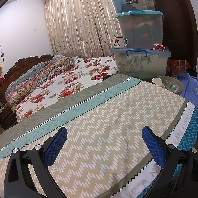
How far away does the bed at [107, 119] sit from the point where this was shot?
32.0 centimetres
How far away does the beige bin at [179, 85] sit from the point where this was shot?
43.3 centimetres
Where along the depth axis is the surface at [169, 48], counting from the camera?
89.0 centimetres
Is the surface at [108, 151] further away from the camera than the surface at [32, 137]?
Nope
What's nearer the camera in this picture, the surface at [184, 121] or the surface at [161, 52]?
The surface at [184, 121]
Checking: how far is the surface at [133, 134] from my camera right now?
24.7 centimetres
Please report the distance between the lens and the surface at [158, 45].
45.1 centimetres
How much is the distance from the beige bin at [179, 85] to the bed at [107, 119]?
52.3 centimetres
